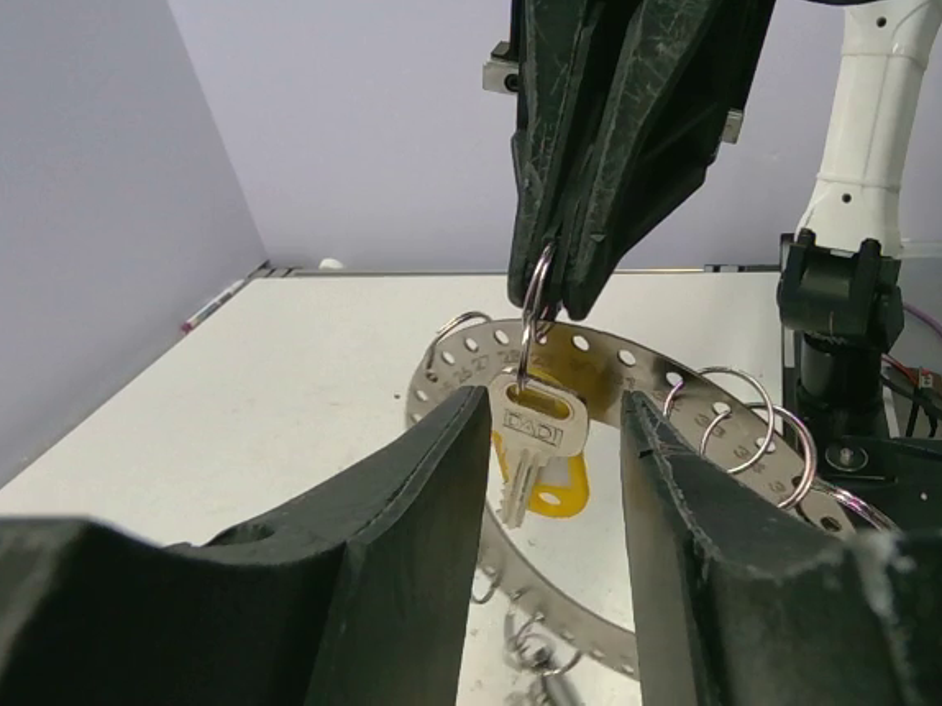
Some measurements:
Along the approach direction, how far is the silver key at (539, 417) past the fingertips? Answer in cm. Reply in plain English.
For the fingertips to be even with the silver key at (539, 417), the arm must advance 0.7 cm.
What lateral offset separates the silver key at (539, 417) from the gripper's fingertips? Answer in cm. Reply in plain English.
In the left-right direction, the silver key at (539, 417) is displaced from the claw by 0.4 cm to the left.
